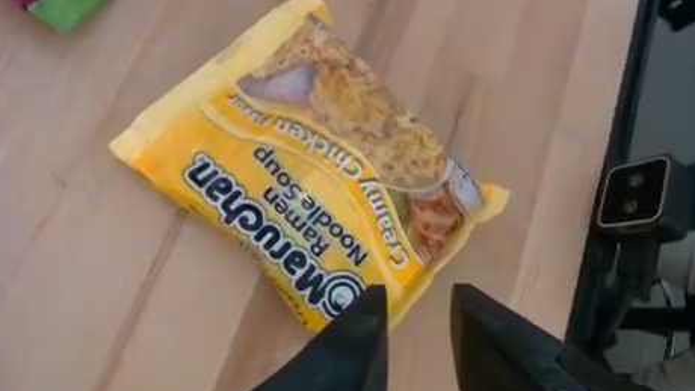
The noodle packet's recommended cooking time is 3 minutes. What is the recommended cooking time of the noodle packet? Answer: The recommended cooking time of the noodle packet is 3 minutes.
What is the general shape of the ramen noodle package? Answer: Roughly rectangular
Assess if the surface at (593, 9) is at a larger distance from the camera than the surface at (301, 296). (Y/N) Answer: Y.
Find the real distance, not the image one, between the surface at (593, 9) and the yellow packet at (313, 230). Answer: About 27 cm.
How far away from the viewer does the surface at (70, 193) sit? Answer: About 22 cm.
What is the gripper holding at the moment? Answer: Nothing
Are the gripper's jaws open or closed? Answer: Open
